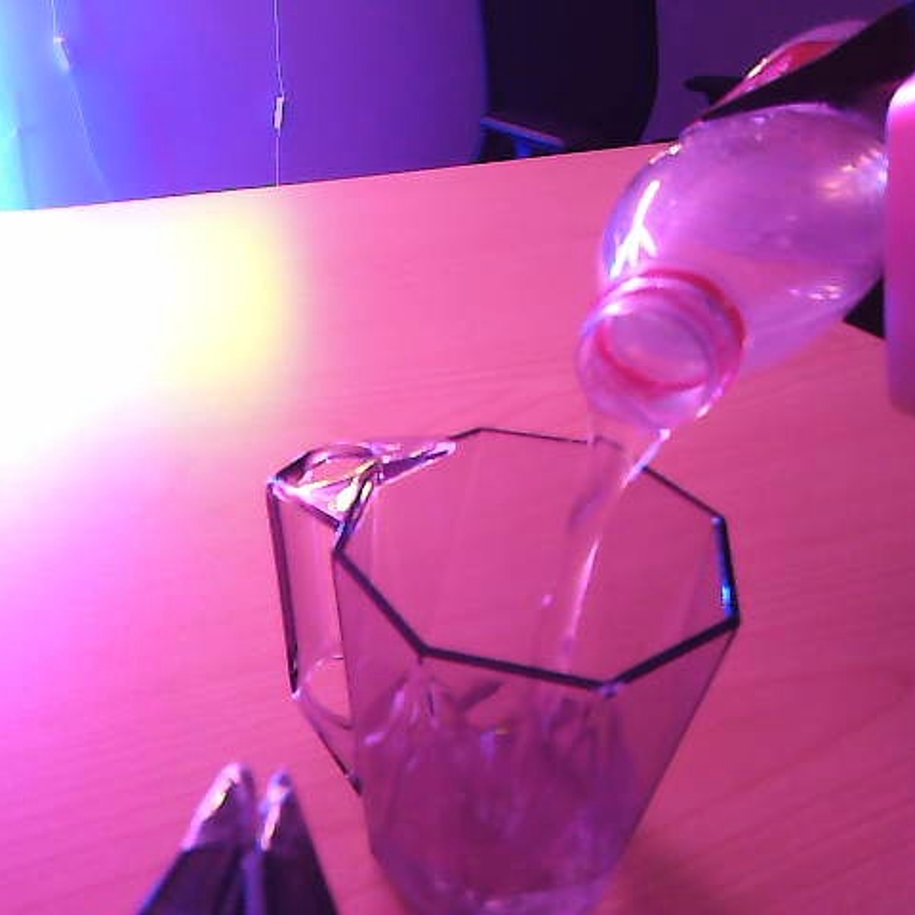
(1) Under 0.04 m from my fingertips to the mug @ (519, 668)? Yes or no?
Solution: no
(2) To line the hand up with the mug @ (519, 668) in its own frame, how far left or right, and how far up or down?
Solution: 0.039 m right, 0.023 m down
